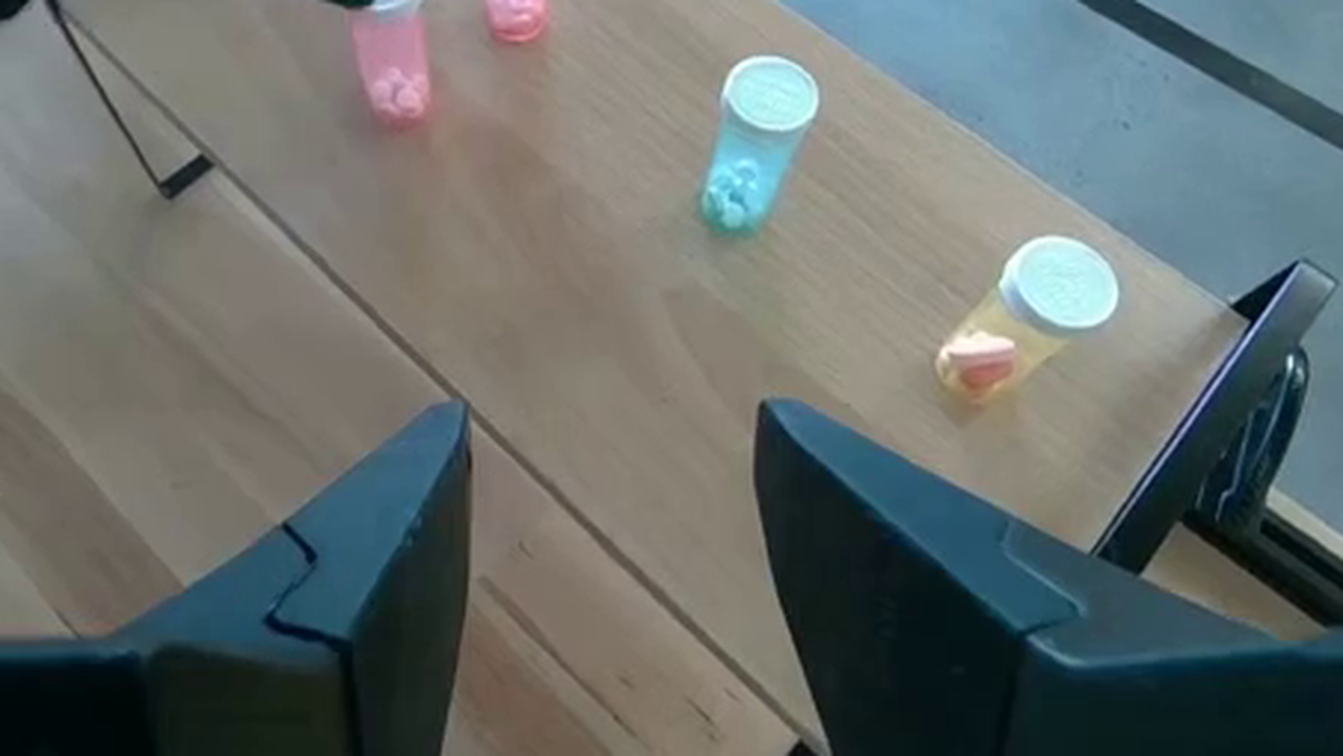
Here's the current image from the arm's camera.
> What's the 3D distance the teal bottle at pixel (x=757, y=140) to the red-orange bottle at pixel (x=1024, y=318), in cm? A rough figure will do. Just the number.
9
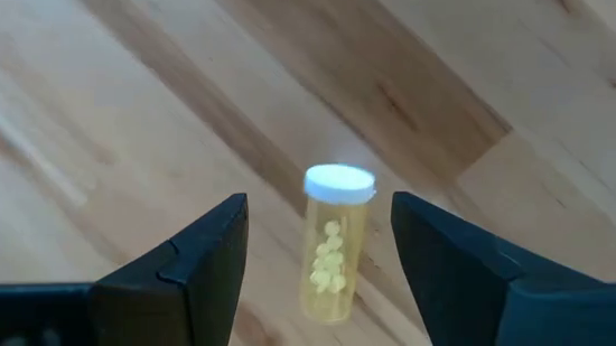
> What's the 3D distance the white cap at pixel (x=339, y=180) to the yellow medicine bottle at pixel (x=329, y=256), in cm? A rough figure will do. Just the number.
4
